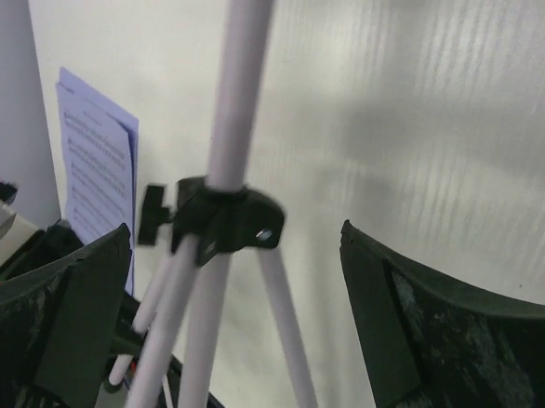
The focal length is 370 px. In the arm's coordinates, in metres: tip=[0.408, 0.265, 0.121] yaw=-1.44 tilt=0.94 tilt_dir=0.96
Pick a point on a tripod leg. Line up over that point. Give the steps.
Tripod leg: at (155, 357)
Where the gripper would land: (242, 232)
Offset right in the image ≈ -0.019 m
Offset up in the image ≈ -0.053 m
Image right, in the arm's axes = (cos(yaw), sin(yaw)) = (cos(-1.44), sin(-1.44)) = (0.130, -0.991)
Image up, in the arm's axes = (-sin(yaw), cos(yaw)) = (0.991, 0.130)
Move = offset right × image right + offset up × image up = -0.019 × (0.130, -0.991) + (-0.053) × (0.991, 0.130) = (-0.055, 0.012) m
Target = tip + move = (0.408, 0.265) + (-0.055, 0.012) = (0.353, 0.277) m
Length of the move = √((-0.055)² + 0.012²) = 0.056 m
Lined up before the move (within 0.02 m)? 0.056 ≥ 0.02, so no
